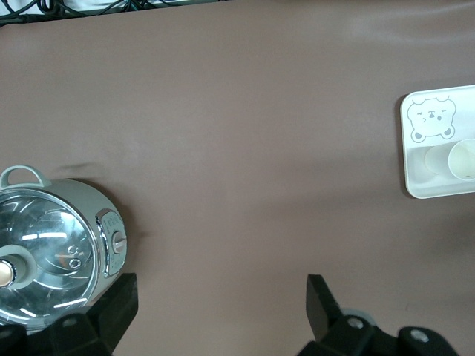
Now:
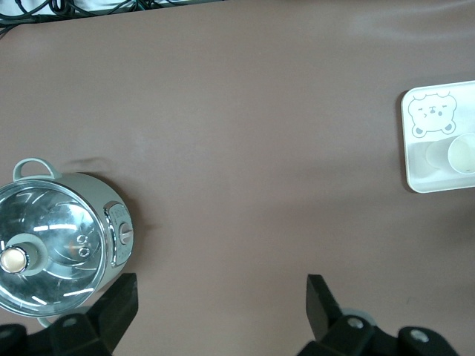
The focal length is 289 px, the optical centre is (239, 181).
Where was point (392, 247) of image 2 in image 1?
[391, 253]
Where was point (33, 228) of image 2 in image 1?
[21, 238]
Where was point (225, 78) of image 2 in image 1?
[221, 81]
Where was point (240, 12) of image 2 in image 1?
[236, 14]
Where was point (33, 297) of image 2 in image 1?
[21, 310]
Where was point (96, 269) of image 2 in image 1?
[88, 279]
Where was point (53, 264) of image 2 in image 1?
[43, 274]
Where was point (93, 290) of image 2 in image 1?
[86, 300]
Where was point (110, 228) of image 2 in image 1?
[102, 236]
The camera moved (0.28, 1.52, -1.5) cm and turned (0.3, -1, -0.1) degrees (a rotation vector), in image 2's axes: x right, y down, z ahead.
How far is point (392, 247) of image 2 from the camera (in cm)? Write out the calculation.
Same point in image 1: (391, 253)
Lens distortion: small
Corrected for the turn = (391, 253) rotated by (-0.3, 1, 0.1) degrees = (398, 256)
Parallax in y = 256 − 247 = 9 px, too small to triangulate
Depth by eye ≈ 62.8 cm
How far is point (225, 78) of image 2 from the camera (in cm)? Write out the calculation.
Same point in image 1: (221, 81)
Lens distortion: small
Corrected for the turn = (221, 81) rotated by (-0.3, 1, 0.1) degrees = (226, 83)
Parallax in y = 83 − 78 = 5 px, too small to triangulate
Depth by eye ≈ 60.2 cm
